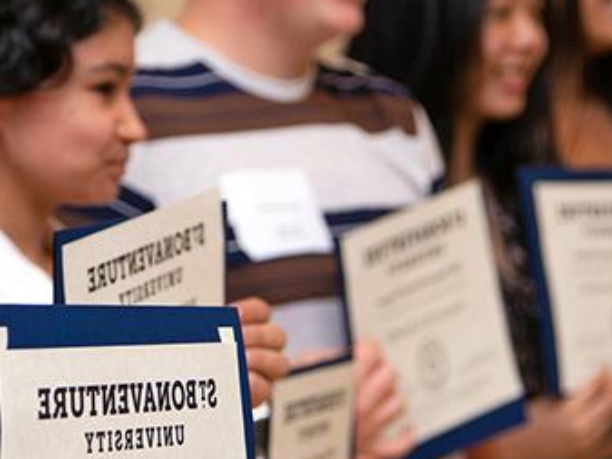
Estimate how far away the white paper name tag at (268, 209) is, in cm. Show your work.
Endpoints: (220, 177), (332, 250)
True size ≈ 19.7 cm
Apparent size = √((332 − 220)² + (250 − 177)²) = 134 px
Focal length ≈ 1890 px
Depth = focal length × true size ÷ apparent size = 1890 × 19.7 ÷ 134 = 277.9 cm
